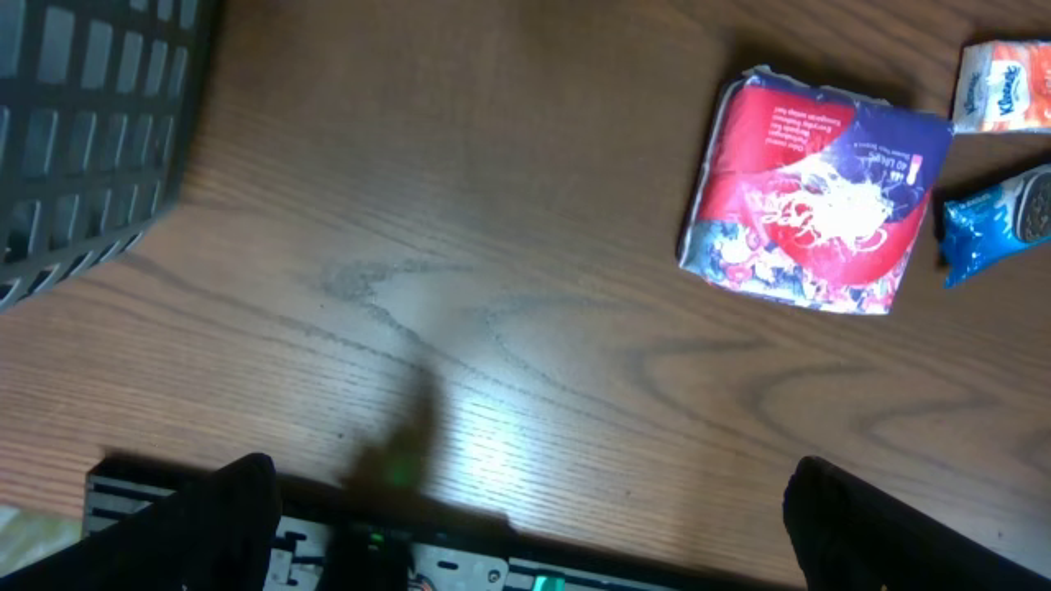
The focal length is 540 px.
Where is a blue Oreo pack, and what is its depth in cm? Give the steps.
Location: (997, 224)
Edge pixels: (984, 191), (1009, 253)
Span in the image = sqrt((1009 - 984)^2 + (253 - 191)^2) = 67 px
Real span ≈ 4.5 cm
Distance from the camera = focal length * real span / span in the image = 540 * 4.5 / 67 = 36.3 cm
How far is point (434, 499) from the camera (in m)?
0.40
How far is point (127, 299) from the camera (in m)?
0.35
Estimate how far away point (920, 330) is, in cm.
39.8
